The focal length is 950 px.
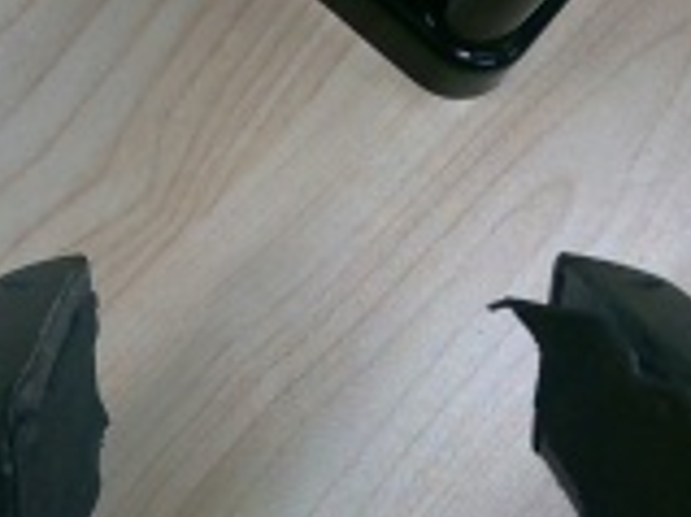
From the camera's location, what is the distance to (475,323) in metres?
0.18

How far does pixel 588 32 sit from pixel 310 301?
80 mm

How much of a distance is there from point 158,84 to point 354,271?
1.98 inches

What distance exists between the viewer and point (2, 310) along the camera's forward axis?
0.307ft

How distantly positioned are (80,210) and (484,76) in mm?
78

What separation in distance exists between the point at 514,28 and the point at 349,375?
7.0 cm

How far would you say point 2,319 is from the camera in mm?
91

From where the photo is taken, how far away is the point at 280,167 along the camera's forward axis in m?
0.18

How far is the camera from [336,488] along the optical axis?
168 millimetres

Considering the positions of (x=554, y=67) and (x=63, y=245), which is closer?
(x=63, y=245)

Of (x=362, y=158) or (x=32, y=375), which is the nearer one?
(x=32, y=375)

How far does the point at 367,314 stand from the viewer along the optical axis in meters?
0.18

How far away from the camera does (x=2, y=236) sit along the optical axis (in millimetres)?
164

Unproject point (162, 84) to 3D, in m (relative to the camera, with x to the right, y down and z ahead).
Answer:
(-0.034, -0.032, 0.176)

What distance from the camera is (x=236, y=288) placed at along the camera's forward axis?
17.1 centimetres

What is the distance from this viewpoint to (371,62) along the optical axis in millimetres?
187

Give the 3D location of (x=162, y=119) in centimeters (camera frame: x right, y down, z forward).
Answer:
(-3.4, -2.6, 17.5)

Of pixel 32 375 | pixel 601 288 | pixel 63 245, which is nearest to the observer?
pixel 32 375

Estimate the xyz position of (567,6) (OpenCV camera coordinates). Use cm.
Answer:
(4.4, -5.0, 20.0)

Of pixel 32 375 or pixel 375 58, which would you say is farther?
pixel 375 58

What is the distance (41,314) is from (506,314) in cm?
10.9

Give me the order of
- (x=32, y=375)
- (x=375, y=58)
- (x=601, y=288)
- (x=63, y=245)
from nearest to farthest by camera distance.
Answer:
(x=32, y=375) → (x=601, y=288) → (x=63, y=245) → (x=375, y=58)

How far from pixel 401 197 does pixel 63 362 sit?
10.4 cm
